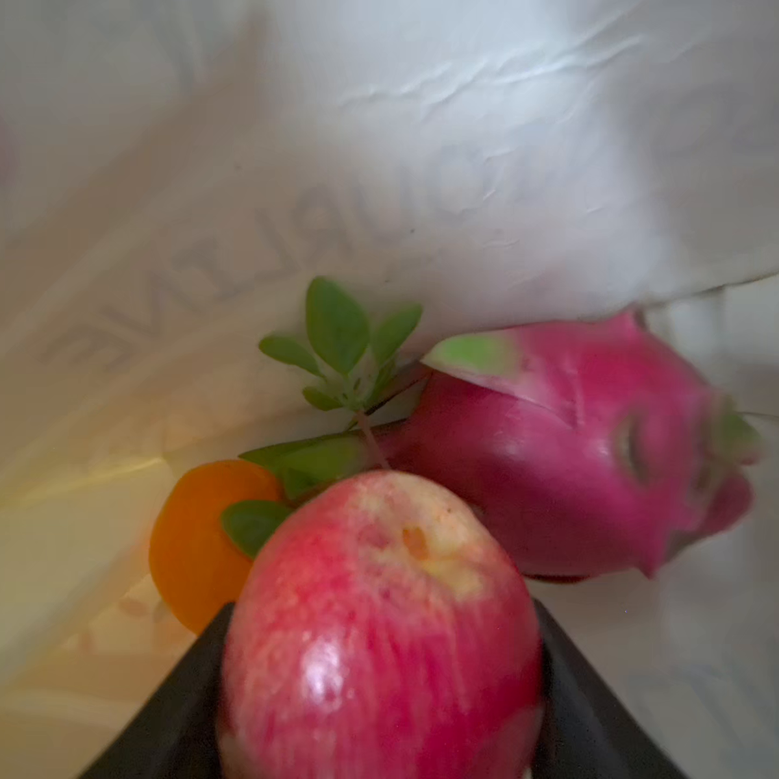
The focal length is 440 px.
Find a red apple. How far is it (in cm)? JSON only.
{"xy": [384, 653], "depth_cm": 6.7}
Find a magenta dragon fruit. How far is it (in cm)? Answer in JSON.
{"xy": [579, 433], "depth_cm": 11.8}
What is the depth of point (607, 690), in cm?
6.9
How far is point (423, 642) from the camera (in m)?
0.068
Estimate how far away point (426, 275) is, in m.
0.129
